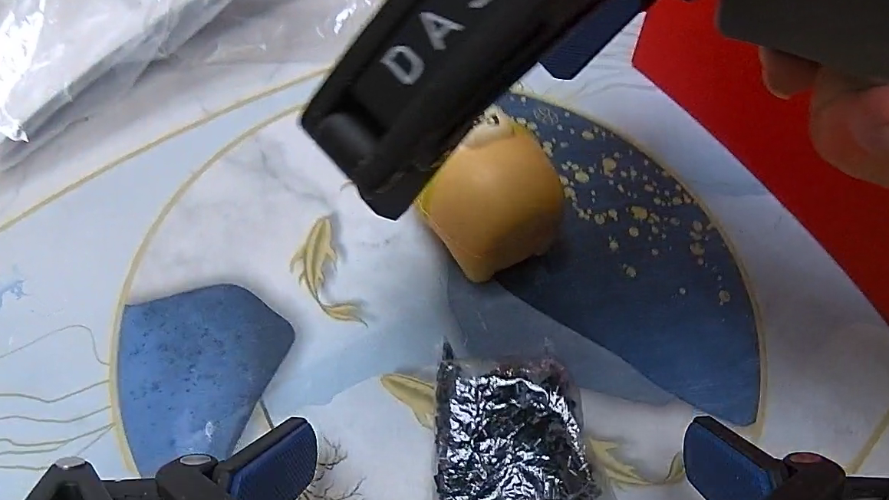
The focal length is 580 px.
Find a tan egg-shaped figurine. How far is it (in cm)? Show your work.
Location: (501, 204)
Edges: (439, 239), (549, 157)
Size in the image = √((549 − 439)² + (239 − 157)²) = 137 px
Real size ≈ 4.6 cm
Depth = focal length × real size ÷ size in the image = 580 × 4.6 ÷ 137 = 19.5 cm
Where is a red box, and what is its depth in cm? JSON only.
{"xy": [883, 251], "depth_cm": 20.8}
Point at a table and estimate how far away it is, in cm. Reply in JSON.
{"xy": [46, 265], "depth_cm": 18.5}
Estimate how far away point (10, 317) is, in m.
0.170
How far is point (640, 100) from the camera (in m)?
0.277
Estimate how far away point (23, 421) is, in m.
0.150
